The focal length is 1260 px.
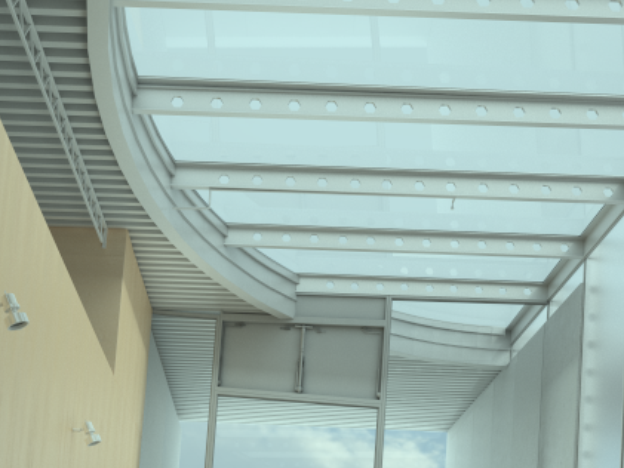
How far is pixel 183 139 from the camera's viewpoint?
456 inches

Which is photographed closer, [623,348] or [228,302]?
[623,348]

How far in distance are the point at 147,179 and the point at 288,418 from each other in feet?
15.0

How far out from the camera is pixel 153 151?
37.5ft

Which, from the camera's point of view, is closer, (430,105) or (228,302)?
(430,105)

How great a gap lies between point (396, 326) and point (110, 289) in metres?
4.30

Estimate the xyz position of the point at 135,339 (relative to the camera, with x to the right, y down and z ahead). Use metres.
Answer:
(-1.86, 1.12, 13.51)

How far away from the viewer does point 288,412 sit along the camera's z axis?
14837 mm

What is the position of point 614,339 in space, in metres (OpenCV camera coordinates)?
(2.93, 1.01, 12.22)

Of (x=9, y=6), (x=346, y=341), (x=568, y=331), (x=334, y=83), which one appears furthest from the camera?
(x=346, y=341)

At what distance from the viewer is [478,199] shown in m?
12.2

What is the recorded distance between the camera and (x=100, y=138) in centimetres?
1029

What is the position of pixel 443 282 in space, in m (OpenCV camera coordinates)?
(1.59, 0.59, 15.48)

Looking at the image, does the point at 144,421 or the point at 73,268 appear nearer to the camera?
the point at 73,268

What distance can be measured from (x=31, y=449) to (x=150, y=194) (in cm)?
378

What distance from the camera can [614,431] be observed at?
11.8 metres

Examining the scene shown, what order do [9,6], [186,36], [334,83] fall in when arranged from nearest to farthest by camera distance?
[9,6] < [186,36] < [334,83]

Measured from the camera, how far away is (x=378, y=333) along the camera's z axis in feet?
50.1

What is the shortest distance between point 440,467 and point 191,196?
452 centimetres

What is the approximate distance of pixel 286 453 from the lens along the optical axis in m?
14.7

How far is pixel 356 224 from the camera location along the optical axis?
537 inches

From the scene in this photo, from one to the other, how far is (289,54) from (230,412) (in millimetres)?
5897

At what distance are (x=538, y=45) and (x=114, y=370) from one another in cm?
484
